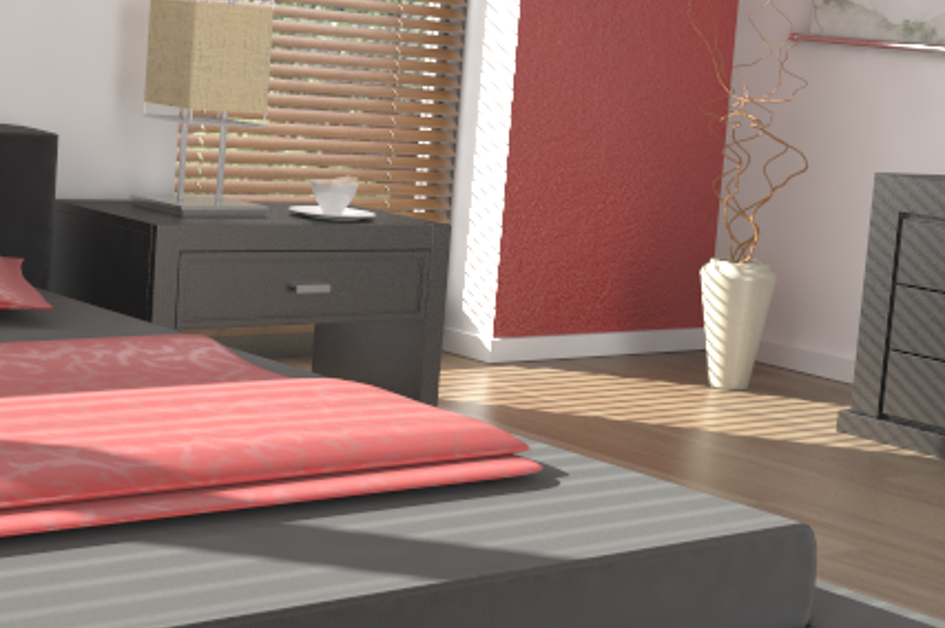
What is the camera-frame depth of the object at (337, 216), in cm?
413.0
